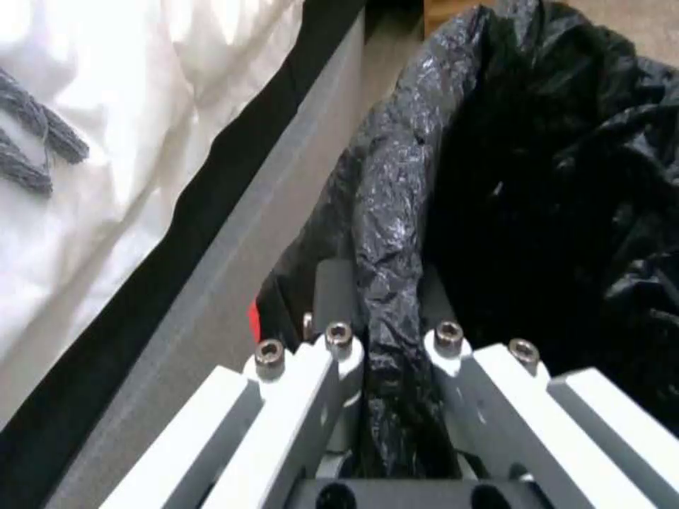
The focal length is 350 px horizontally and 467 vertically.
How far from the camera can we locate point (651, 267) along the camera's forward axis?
6.67 inches

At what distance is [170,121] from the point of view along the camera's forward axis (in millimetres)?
304

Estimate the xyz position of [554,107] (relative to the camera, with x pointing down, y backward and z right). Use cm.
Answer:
(-5.2, -16.0, 10.1)

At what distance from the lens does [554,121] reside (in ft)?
0.537

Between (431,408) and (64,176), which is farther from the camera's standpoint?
(64,176)

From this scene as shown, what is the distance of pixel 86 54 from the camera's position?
228 mm

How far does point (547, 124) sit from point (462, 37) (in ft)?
0.203

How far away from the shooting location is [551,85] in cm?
15.5

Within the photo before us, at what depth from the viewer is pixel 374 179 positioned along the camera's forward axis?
0.108 metres

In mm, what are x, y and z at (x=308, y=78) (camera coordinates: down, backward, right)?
(-242, -630, -55)

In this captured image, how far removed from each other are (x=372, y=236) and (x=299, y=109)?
1.777ft

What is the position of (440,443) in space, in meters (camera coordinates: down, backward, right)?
(0.038, -0.091, 0.027)

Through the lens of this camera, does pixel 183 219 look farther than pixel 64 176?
Yes

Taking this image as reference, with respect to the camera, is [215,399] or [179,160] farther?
[179,160]

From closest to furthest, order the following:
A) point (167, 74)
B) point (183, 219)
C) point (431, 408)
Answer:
1. point (431, 408)
2. point (167, 74)
3. point (183, 219)

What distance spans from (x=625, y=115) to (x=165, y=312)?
399 millimetres

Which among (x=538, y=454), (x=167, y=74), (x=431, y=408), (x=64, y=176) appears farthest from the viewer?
(x=167, y=74)

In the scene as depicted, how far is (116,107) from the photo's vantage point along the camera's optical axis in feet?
0.818

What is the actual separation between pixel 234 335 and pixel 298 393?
403 mm

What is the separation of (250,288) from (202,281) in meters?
0.077

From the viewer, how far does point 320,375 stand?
81mm

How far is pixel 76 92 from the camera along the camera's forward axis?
0.225m

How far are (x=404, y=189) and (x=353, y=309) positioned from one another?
0.031 metres
